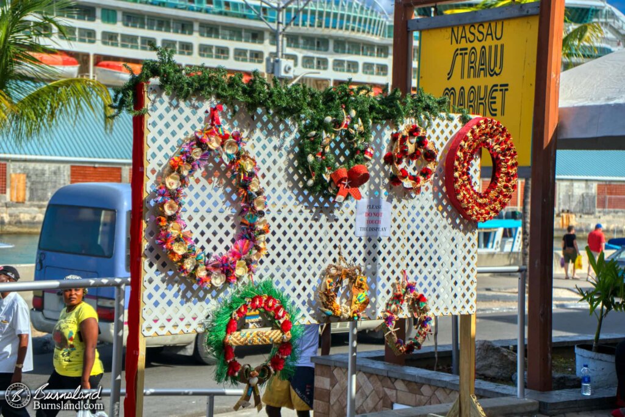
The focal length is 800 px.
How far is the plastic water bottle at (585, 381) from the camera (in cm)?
729.3
